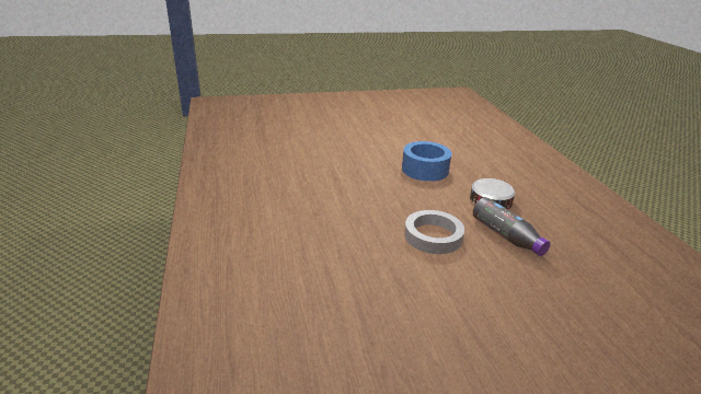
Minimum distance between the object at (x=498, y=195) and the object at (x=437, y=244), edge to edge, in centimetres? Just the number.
9.3
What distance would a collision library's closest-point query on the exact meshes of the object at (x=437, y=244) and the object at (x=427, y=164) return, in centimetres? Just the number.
15.9
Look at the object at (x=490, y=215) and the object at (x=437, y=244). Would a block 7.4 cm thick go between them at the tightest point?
No.
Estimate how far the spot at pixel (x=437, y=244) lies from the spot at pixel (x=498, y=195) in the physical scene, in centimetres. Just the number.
20.6
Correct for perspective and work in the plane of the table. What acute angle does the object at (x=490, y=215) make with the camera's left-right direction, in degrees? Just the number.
59
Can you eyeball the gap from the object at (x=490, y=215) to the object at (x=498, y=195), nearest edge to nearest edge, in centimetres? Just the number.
1.0
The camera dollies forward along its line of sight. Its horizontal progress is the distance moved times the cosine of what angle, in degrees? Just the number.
31
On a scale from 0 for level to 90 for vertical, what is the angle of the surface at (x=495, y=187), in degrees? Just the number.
0
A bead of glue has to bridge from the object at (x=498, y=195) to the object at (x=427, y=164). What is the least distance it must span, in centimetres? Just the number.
8.2
